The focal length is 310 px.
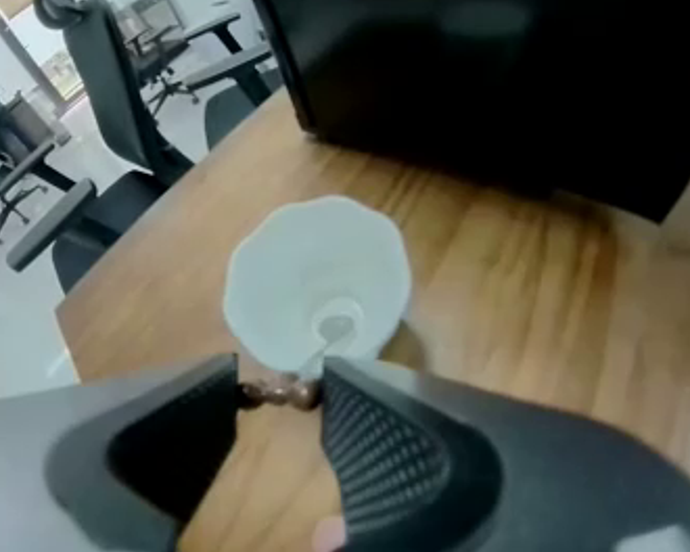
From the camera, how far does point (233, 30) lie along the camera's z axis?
82.55 inches

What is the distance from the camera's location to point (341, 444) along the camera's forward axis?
0.103m

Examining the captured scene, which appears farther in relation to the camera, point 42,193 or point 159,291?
point 42,193

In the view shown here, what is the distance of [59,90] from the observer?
2900 mm

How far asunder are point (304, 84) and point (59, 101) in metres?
5.477

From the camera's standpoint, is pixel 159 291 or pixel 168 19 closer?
pixel 159 291

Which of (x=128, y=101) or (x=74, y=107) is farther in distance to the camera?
(x=74, y=107)

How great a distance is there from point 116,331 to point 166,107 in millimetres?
3026

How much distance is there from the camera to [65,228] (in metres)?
0.466

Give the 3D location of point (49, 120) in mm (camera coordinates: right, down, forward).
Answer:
(-3628, -1801, 2477)

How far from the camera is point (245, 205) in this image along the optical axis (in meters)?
0.330

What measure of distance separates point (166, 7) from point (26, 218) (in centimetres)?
290.4

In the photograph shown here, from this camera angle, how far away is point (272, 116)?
0.402m

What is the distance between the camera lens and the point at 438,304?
0.244 meters

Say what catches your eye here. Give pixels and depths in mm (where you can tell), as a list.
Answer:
- spoon (331, 327)
- cup (306, 272): 197 mm

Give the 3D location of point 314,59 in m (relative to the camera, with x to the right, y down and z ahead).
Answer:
(-0.021, -0.199, 0.247)

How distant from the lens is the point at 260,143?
1.240 ft

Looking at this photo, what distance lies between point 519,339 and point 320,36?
11.23 inches
